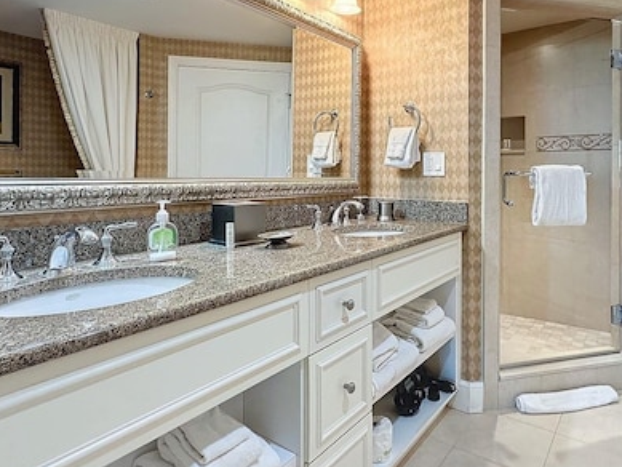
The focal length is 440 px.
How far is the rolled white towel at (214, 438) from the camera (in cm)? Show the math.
Edge pixels: (190, 452), (240, 422)
True size ~ 13.6 cm
Size in the image = sqrt((240 - 190)**2 + (452 - 422)**2) = 58 px
Depth = focal length * true size / size in the image = 440 * 13.6 / 58 = 103.2 cm
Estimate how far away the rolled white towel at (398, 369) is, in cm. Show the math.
Edge pixels: (415, 344), (373, 399)
True size ~ 25.2 cm
Size in the image = sqrt((415 - 373)**2 + (399 - 344)**2) = 69 px
Depth = focal length * true size / size in the image = 440 * 25.2 / 69 = 160.7 cm
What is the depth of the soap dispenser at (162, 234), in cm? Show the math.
Edge pixels: (162, 199), (162, 261)
True size ~ 17.8 cm
Size in the image = 261 - 199 = 62 px
Depth = focal length * true size / size in the image = 440 * 17.8 / 62 = 126.3 cm
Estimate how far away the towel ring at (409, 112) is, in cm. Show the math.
Edge pixels: (388, 118), (422, 118)
True size ~ 17.3 cm
Size in the image = 422 - 388 = 34 px
Depth = focal length * true size / size in the image = 440 * 17.3 / 34 = 223.9 cm
